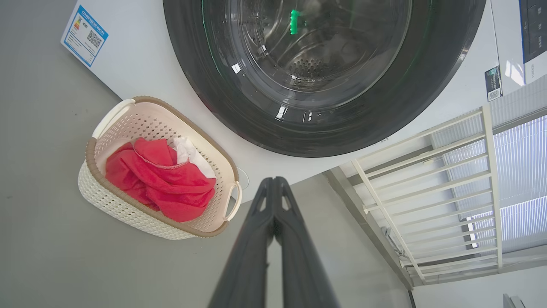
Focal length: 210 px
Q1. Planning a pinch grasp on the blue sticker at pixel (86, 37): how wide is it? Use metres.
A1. The blue sticker at pixel (86, 37) has a width of 0.078 metres.

